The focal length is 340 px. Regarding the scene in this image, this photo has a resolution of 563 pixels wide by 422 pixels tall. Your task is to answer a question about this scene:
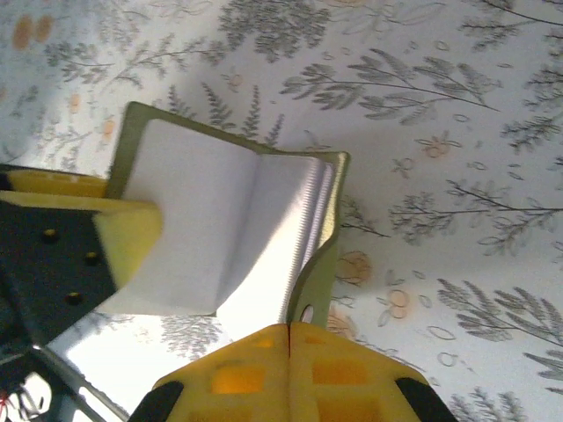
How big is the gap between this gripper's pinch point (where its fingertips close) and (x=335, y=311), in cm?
8.7

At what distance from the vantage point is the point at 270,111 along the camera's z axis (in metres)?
0.20

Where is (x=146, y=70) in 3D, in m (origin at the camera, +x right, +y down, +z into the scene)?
(-0.104, -0.106, 0.259)

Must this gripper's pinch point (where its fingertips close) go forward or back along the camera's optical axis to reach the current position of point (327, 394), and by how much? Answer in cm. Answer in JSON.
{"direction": "back", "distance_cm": 3.4}

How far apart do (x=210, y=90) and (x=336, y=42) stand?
0.288 ft

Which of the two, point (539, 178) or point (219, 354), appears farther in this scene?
point (539, 178)

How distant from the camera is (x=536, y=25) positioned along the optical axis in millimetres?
144

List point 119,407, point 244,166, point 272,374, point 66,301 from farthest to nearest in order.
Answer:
1. point 119,407
2. point 244,166
3. point 66,301
4. point 272,374

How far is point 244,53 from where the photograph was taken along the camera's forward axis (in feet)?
0.71

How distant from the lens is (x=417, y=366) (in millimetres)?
156

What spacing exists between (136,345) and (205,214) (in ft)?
0.42

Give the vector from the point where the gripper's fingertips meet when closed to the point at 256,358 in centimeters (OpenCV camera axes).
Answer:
(-0.7, -0.5, -2.2)

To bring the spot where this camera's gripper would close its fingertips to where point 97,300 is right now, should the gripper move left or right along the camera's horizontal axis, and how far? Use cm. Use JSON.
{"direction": "left", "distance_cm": 7.9}

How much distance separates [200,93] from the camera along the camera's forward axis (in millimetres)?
231

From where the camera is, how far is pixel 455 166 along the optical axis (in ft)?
0.51

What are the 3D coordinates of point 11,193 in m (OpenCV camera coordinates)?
(-0.105, -0.006, 0.130)

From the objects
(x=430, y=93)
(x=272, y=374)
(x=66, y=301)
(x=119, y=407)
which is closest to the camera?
(x=272, y=374)

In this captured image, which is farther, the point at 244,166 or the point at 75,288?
the point at 244,166

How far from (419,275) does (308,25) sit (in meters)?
0.15

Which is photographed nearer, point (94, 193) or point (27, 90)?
point (94, 193)

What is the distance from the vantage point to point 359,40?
0.593ft

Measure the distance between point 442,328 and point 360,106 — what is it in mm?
114

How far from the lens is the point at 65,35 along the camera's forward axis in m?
0.32

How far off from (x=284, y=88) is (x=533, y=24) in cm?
12.0

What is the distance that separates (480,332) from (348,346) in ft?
0.33

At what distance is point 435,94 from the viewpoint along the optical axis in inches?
6.34

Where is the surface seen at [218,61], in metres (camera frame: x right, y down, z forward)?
(-0.043, -0.099, 0.226)
